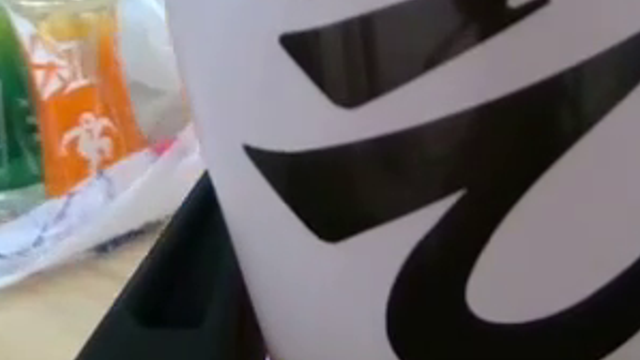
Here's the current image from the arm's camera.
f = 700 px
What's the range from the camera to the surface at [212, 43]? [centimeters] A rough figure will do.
7 cm

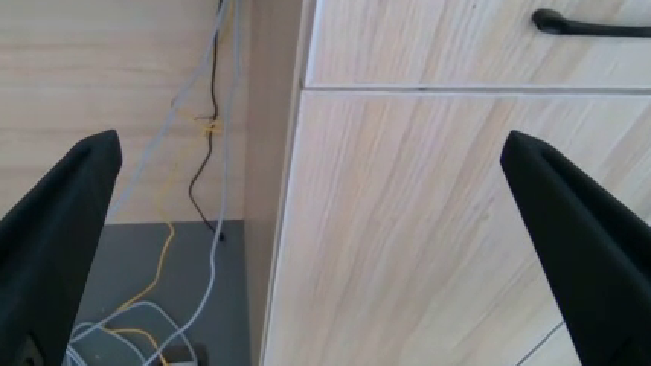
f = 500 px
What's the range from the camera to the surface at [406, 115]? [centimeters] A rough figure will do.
41 cm

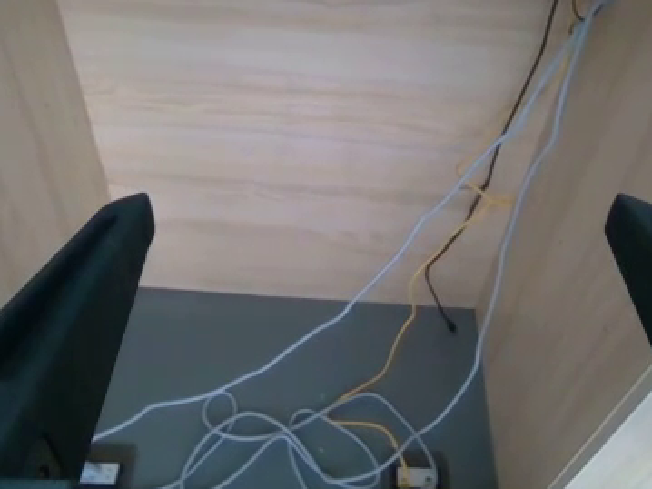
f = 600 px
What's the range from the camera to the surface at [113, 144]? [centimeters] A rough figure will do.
105 cm

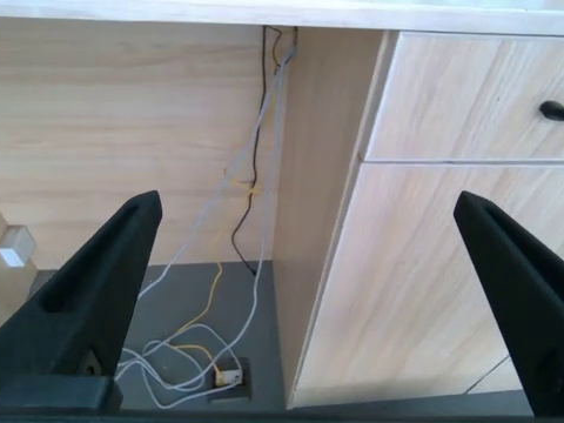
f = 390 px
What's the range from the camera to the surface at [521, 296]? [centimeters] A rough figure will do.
10 cm

